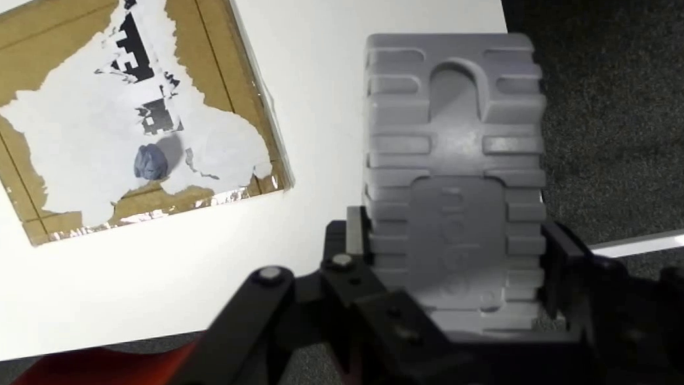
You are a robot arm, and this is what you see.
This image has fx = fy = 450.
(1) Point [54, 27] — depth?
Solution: 388 mm
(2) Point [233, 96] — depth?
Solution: 370 mm
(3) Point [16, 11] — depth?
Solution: 392 mm
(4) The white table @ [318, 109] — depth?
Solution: 360 mm
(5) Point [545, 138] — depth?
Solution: 1019 mm
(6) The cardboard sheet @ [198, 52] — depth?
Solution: 365 mm
